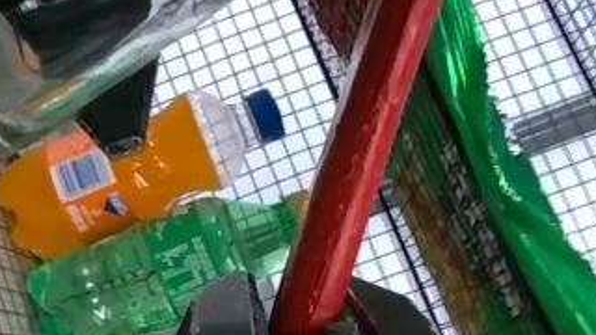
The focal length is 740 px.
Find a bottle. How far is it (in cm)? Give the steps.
Pixel: (67, 194)
Edges: (14, 215), (278, 109)
Size in the image = √((278 − 14)² + (215 − 109)²) = 284 px
Real size ≈ 16.4 cm
Distance = focal length × real size ÷ size in the image = 740 × 16.4 ÷ 284 = 42.7 cm
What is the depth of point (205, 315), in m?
0.084
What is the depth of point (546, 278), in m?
0.225
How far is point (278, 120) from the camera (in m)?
0.437
